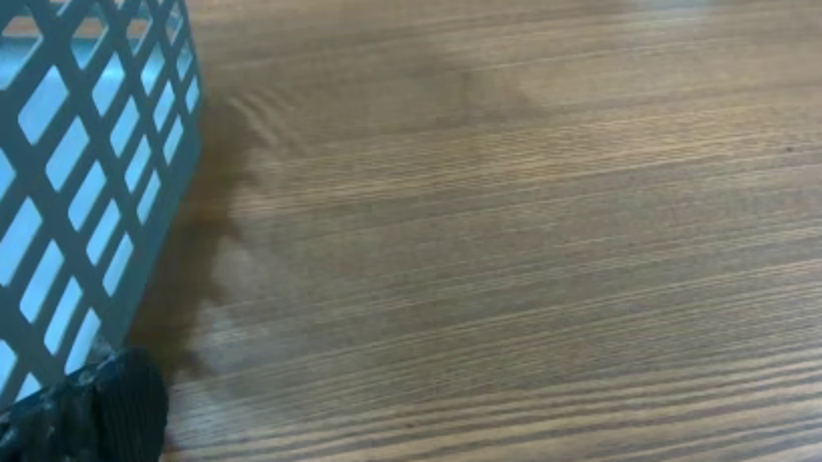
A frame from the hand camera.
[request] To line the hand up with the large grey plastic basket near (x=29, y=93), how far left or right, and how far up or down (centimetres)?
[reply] 14.2 cm left, 0.1 cm up
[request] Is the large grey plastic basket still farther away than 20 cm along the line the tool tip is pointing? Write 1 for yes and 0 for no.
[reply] 0
